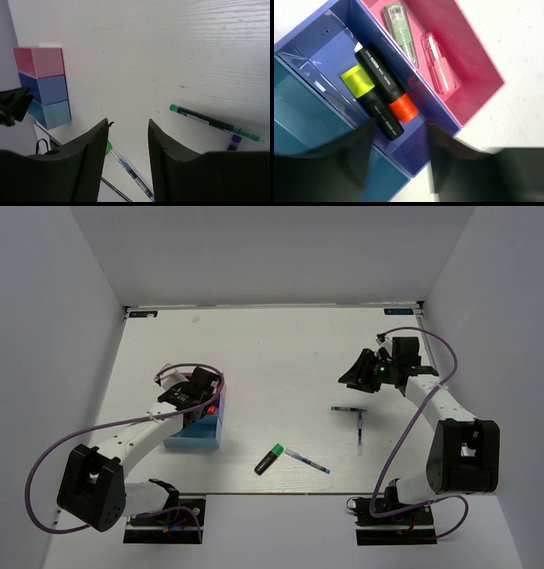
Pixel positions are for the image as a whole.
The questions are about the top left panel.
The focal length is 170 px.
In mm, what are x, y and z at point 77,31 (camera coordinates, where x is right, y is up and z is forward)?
(-128, 161, 365)

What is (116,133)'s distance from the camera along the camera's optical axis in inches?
14.38

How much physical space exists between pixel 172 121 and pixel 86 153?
19.1 centimetres

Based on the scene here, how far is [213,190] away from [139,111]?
263 mm

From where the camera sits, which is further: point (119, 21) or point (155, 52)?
point (119, 21)

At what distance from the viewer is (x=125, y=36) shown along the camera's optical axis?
10.85 inches

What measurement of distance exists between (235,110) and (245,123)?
0.017m

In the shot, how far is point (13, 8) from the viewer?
614 millimetres

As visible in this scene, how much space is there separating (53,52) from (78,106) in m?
0.154

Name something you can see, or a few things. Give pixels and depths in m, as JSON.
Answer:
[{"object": "green pen", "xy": [215, 122], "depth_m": 0.205}, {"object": "thin blue-white pen", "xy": [130, 170], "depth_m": 0.358}, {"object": "purple-capped pen", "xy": [234, 141], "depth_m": 0.196}]

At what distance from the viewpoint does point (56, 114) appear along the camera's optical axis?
1.536 ft

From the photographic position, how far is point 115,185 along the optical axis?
0.431 m

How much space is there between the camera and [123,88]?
31.2 cm

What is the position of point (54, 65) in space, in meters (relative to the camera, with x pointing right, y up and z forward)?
(-0.213, 0.099, 0.431)

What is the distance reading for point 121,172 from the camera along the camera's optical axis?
0.391m

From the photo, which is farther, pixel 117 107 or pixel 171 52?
pixel 117 107

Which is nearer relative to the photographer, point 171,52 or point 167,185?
point 167,185

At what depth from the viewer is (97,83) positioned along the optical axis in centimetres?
36.5
